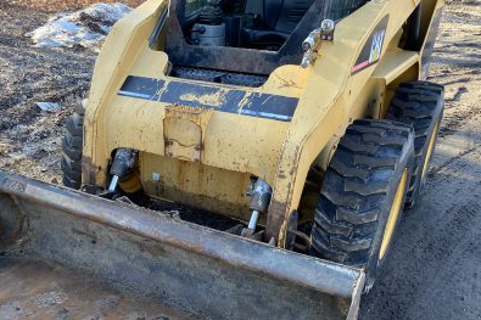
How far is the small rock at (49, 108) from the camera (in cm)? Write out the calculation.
Edge pixels: (36, 105), (60, 108)
Real span ≈ 29.7 cm
Apparent span = √((60 − 36)² + (108 − 105)²) = 24 px
Focal length ≈ 550 px
Distance = focal length × real span ÷ apparent span = 550 × 29.7 ÷ 24 = 680.6 cm
